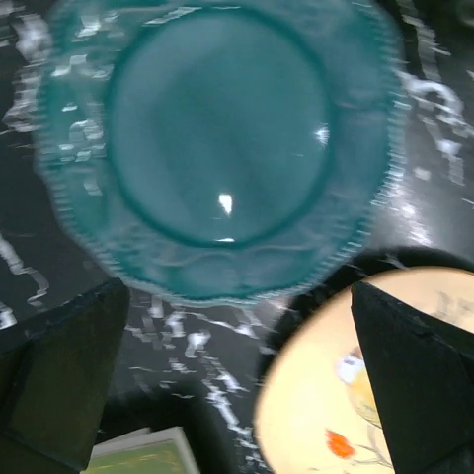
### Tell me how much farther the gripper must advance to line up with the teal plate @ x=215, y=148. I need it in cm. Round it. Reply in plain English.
11 cm ahead.

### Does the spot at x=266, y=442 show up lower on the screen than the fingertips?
Yes.

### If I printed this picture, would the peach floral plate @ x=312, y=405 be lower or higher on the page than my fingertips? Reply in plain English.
The peach floral plate @ x=312, y=405 is lower in the picture.

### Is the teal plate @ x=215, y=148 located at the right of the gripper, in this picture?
No.

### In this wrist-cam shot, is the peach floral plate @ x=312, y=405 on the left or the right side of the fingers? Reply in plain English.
Right, no doubt.

